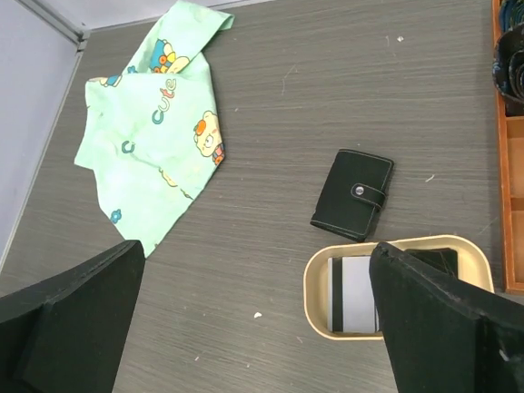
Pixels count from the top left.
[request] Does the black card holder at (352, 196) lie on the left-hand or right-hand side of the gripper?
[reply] right
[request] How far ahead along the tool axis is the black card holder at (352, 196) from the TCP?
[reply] 0.226 meters from the fingertips.
